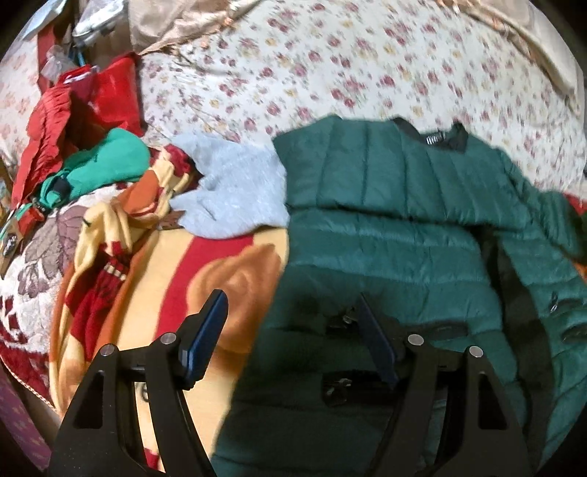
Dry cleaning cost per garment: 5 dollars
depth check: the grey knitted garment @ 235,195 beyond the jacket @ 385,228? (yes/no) Yes.
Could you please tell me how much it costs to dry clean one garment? 5 dollars
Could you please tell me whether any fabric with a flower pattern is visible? Yes, there is.
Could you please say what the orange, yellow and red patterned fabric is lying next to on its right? The patterned fabric is lying next to a dark green jacket.
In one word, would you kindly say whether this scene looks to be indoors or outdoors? Indoors
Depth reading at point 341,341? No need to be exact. The camera is 13 cm from point 341,341.
